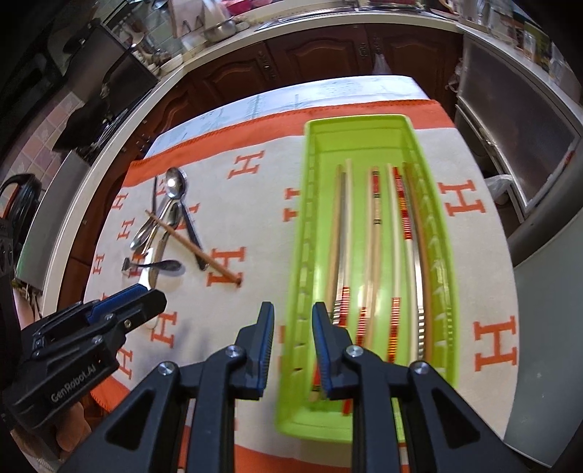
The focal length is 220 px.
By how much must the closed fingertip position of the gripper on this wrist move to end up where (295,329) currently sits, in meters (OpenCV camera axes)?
(0.001, 0.017, 0.017)

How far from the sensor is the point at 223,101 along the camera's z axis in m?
0.764

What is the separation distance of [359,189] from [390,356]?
6.30 inches

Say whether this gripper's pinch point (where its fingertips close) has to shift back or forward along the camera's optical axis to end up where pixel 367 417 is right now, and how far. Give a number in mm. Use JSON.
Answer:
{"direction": "back", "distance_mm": 82}

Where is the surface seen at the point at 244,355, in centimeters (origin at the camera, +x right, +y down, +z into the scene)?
(-1.8, 3.9, 7.5)

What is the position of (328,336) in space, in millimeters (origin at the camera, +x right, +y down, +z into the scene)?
(15, 36, 88)

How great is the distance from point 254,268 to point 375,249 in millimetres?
115

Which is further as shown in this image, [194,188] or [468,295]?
[194,188]

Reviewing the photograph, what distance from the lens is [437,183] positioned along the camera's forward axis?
0.193 m

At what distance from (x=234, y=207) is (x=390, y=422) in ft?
0.836

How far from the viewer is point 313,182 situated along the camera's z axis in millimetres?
205

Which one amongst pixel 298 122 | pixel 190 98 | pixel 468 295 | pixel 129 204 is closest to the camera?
pixel 468 295

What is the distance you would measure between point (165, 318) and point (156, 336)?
0.089 feet

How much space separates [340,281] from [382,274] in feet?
0.120

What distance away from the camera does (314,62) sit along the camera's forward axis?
588 millimetres

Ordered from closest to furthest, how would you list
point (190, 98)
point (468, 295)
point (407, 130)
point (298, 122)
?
point (468, 295), point (407, 130), point (298, 122), point (190, 98)

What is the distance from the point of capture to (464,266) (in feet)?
0.501

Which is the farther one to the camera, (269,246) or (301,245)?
(269,246)

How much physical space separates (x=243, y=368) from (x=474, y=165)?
29.1cm

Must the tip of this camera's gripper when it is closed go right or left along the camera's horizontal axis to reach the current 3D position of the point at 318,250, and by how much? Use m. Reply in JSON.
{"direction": "right", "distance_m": 0.023}

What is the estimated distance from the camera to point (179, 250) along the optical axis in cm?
25.8

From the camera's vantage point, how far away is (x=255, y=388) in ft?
0.210

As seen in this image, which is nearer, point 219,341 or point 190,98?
point 219,341

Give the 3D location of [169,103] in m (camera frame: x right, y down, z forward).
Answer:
(-0.437, -0.528, 0.576)

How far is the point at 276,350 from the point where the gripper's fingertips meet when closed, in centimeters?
7.1

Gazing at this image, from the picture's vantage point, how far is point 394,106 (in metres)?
0.258

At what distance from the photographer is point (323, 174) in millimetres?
236
